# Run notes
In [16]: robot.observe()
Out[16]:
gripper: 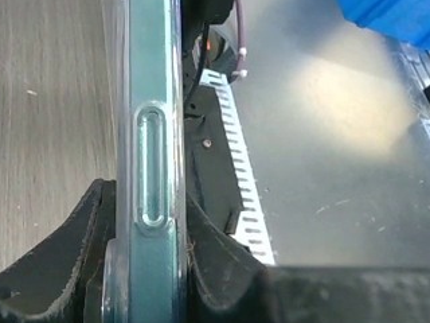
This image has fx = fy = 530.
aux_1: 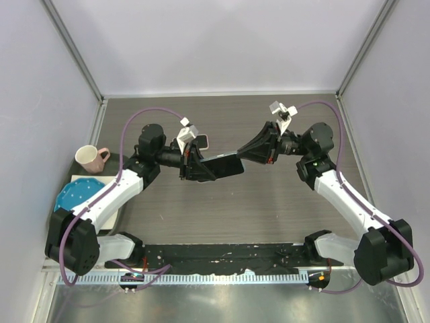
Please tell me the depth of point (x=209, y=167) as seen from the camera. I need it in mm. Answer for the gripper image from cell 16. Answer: About 511 millimeters.
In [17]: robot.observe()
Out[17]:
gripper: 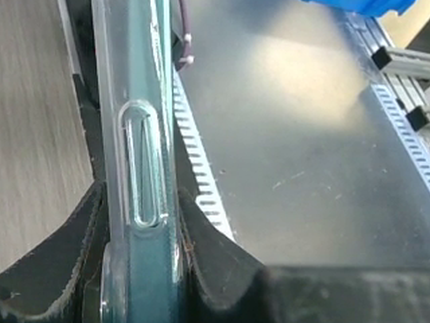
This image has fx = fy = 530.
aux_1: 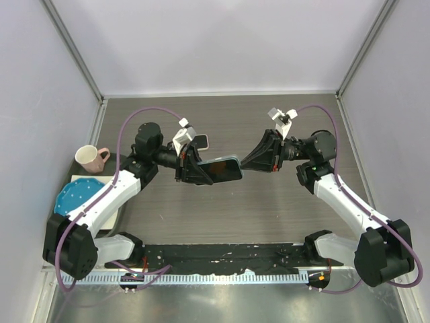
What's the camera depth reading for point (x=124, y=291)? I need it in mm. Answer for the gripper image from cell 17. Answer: Close to 77 millimeters.
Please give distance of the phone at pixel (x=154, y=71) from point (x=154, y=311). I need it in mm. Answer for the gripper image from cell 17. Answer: That's roughly 36 millimeters.
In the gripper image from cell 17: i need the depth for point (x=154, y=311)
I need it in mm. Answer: The depth is 77 millimeters.
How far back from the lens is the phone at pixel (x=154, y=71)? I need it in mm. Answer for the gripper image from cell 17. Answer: 83 millimeters from the camera.
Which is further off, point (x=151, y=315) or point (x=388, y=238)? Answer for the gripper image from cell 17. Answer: Point (x=388, y=238) is the farther one.
